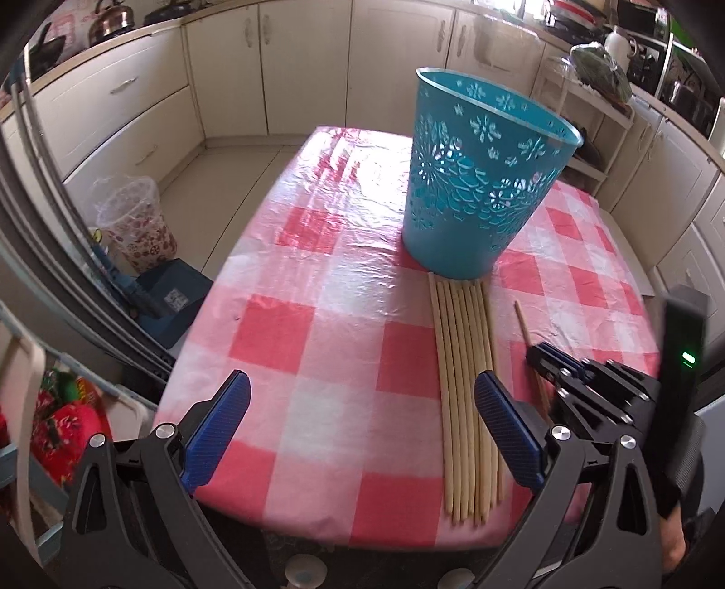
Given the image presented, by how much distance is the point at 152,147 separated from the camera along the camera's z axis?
0.79 metres

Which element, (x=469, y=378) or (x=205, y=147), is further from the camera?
(x=205, y=147)

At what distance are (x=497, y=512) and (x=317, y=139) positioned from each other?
0.47 meters

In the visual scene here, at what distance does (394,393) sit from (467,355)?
0.07 metres

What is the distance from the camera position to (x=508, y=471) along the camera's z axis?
151 mm

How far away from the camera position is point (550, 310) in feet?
0.78

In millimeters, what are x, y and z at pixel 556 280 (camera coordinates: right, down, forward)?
(222, -17, 260)

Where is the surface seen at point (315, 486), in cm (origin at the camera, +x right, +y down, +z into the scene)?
(-2.9, 12.0, 14.4)

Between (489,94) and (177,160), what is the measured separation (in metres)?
1.34

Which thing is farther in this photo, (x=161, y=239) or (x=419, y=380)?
(x=161, y=239)

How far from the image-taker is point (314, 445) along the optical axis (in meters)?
0.16

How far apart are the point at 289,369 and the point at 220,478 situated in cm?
9.5

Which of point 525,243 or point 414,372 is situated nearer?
point 414,372

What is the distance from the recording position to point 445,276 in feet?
0.82

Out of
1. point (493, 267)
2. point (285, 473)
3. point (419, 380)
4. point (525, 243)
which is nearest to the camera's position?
point (285, 473)

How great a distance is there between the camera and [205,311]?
7.93 inches

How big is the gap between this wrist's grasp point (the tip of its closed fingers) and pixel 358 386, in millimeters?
63

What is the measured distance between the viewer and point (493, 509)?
13.5cm

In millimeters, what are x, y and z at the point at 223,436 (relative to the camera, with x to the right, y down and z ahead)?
(-50, 52, 83)

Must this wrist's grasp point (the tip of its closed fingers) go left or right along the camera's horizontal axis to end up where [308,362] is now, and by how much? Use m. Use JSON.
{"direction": "left", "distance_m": 0.037}

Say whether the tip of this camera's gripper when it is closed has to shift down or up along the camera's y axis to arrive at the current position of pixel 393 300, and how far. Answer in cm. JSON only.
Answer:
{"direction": "up", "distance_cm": 3.0}

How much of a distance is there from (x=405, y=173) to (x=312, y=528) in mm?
381

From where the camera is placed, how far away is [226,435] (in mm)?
86

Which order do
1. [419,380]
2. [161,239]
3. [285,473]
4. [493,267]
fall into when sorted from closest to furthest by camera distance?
[285,473] → [419,380] → [493,267] → [161,239]

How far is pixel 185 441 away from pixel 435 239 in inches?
8.40

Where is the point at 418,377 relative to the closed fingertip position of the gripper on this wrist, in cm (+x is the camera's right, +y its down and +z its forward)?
(4.2, 2.5, 6.4)

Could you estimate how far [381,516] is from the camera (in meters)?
0.13
